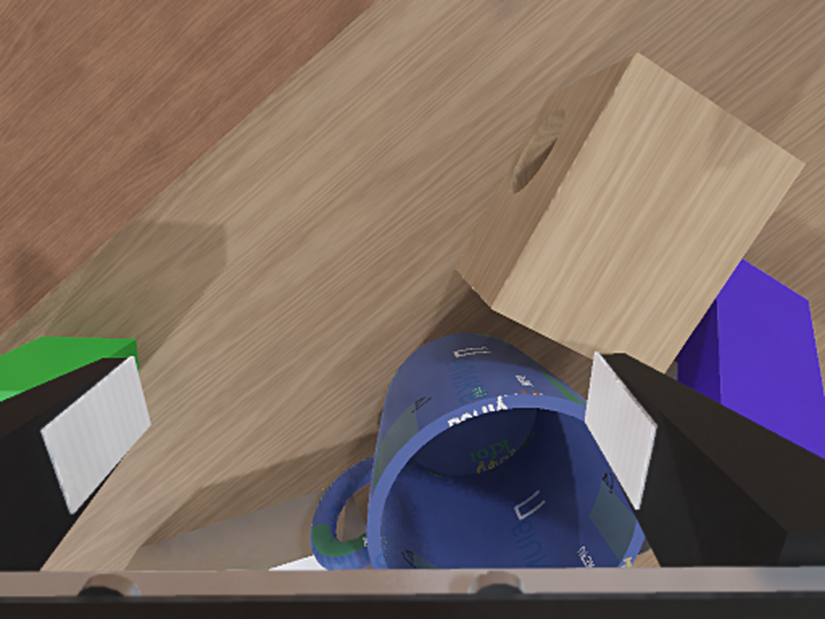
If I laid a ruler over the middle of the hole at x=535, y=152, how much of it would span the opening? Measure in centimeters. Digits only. 3.4
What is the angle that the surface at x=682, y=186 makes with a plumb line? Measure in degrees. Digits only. 90
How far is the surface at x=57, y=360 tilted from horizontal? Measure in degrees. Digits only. 90
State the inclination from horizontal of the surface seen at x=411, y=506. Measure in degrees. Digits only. 84
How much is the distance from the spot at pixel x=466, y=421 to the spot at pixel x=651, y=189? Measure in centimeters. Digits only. 13.2
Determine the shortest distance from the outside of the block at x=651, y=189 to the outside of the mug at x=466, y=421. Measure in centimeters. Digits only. 1.2
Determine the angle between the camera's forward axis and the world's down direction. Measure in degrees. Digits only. 16
